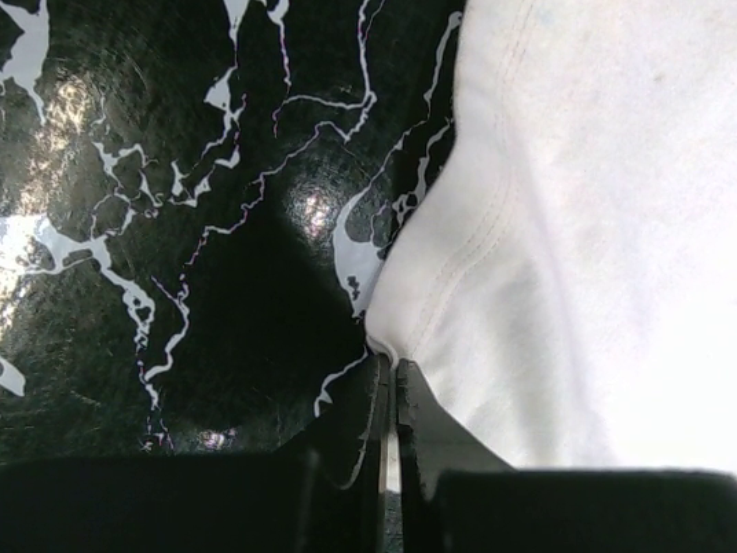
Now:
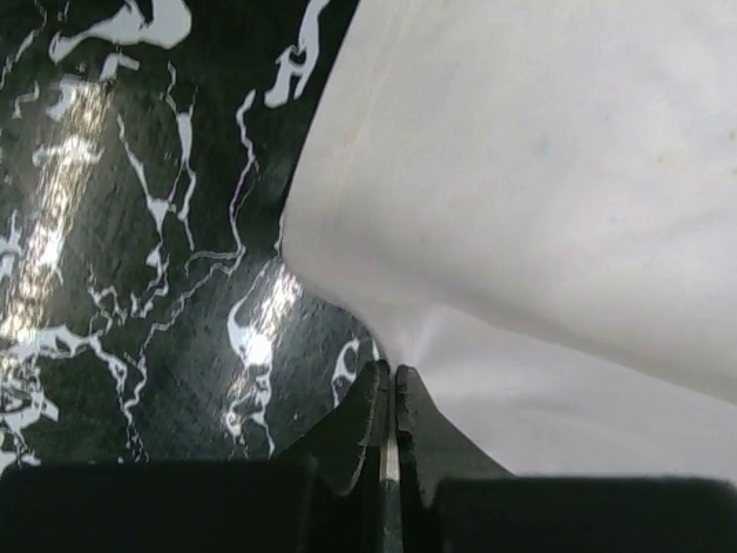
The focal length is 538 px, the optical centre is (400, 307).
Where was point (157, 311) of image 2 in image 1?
[217, 198]
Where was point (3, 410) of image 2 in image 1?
out of view
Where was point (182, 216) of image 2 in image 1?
[275, 17]
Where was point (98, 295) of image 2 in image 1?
[112, 156]
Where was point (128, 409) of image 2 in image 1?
[152, 380]
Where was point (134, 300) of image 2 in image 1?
[177, 174]
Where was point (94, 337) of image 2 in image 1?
[99, 242]
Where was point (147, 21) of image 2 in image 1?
out of view
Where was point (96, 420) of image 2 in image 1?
[96, 399]
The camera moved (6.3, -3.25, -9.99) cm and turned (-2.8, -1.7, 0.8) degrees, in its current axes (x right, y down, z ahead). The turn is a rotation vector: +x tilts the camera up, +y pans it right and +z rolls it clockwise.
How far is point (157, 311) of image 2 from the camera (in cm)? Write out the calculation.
In image 1: (217, 198)
Lens distortion: small
Without the rotation = (217, 198) rotated by (2.8, 1.7, -0.8) degrees = (231, 174)
Parallax in y = 174 - 311 = -137 px
Pixels from centre = 174 - 307 = -133 px
Depth = (focal length × move down - pixels from centre × move ahead) / parallax = (538 × (-3.25) - (-133) × (-9.99)) / (-137) = (-1748.5 - 1328.67) / (-137) = -3077.17 / (-137) = 22.5 cm
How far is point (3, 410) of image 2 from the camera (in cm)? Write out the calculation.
In image 1: out of view, so can't triangulate
Depth ≈ 22.0 cm
